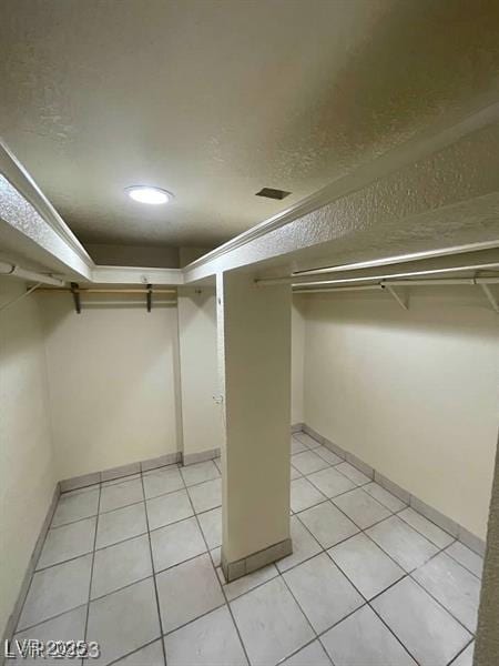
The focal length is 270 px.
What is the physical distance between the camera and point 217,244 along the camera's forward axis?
2.53m

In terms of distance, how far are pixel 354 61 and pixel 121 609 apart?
2516 mm

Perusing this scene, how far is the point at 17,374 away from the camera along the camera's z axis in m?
1.70

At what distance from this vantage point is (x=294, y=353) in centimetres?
343

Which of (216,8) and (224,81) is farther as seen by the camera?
(224,81)

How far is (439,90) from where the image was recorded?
0.66 meters

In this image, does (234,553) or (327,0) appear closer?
(327,0)

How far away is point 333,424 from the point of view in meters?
3.09

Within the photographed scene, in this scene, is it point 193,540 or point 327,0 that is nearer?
point 327,0

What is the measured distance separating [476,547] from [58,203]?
3.31m

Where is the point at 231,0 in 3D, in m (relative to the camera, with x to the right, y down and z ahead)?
(-0.03, -0.57, 0.46)

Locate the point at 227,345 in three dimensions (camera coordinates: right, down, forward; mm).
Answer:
(-121, 71, 1525)

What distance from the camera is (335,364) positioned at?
9.82 ft

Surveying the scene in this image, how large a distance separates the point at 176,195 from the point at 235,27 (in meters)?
0.86

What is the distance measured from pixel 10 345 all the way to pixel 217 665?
200 cm

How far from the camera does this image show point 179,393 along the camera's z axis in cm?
283

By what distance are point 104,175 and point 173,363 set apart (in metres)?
1.96

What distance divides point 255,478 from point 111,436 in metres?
1.64

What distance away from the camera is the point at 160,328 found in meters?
2.71

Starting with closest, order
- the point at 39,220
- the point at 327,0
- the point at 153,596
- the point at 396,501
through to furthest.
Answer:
the point at 327,0
the point at 39,220
the point at 153,596
the point at 396,501

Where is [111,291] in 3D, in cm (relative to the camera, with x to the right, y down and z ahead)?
(-124, -37, 246)

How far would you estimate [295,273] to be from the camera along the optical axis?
1.29 metres

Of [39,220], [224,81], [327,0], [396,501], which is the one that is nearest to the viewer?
[327,0]
